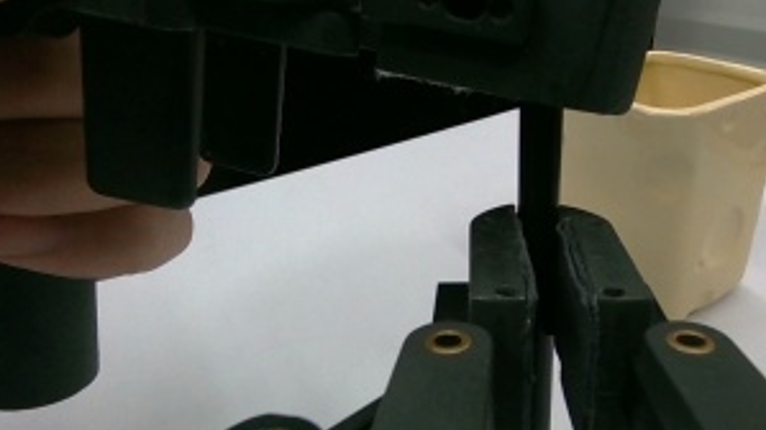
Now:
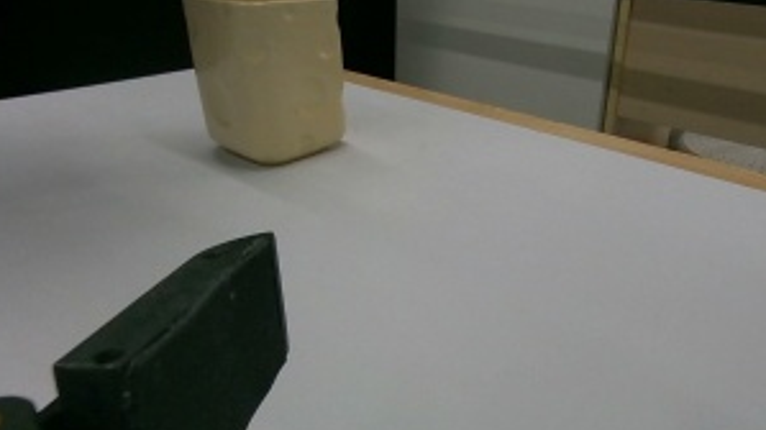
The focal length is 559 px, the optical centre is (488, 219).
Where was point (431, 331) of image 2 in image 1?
out of view
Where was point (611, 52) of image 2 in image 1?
out of view
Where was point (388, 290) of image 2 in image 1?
out of view
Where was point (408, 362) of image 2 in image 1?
out of view
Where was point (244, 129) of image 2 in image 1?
hidden
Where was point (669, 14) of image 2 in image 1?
out of view
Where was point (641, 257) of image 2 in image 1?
out of view
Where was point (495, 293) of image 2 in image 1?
out of view
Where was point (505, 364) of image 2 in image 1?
out of view
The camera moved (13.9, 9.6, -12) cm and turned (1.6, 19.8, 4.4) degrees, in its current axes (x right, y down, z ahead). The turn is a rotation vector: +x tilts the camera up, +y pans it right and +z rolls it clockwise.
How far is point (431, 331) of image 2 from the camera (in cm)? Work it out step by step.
Match in image 1: out of view, so can't triangulate
Estimated depth ≈ 23.9 cm
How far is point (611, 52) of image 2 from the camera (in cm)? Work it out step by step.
Match in image 1: out of view, so can't triangulate
Estimated depth ≈ 147.6 cm
